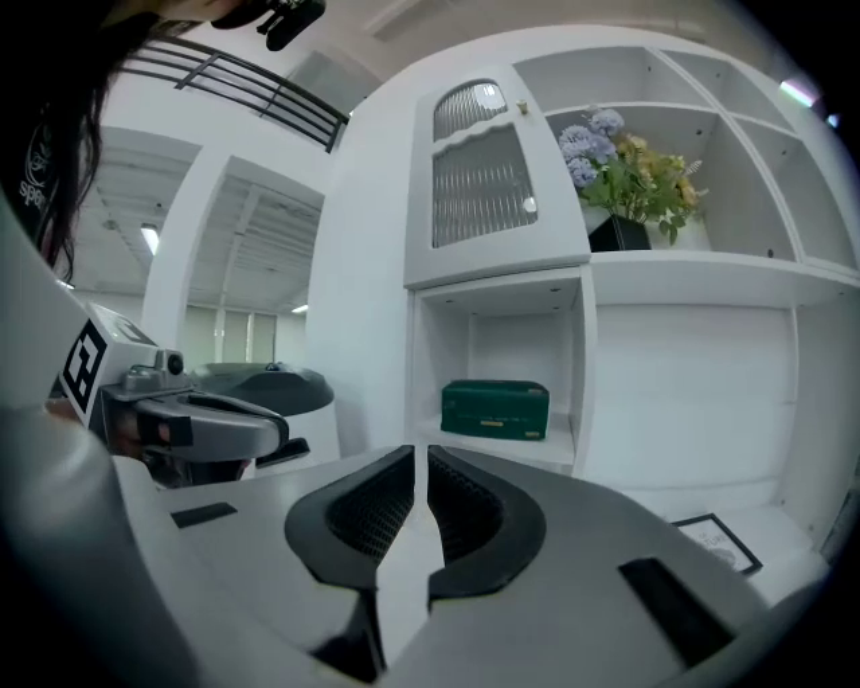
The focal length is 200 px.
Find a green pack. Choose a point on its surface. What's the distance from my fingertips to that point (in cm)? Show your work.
Where the fingertips would meet: pixel (416, 439), depth: about 10.7 cm
Green pack: pixel (495, 407), depth: about 28.0 cm
Ahead = object depth - fingertip depth = 28.0 - 10.7 = 17.3 cm
Right of the fingertips: about 10.2 cm
Down from the fingertips: about 4.0 cm
Total distance = sqrt(ahead^2 + right^2 + down^2) = sqrt(17.3^2 + 10.2^2 + 4.0^2) = 20.5 cm
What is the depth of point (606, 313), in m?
0.371
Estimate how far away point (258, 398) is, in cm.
45.0
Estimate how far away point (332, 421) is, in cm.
65.3
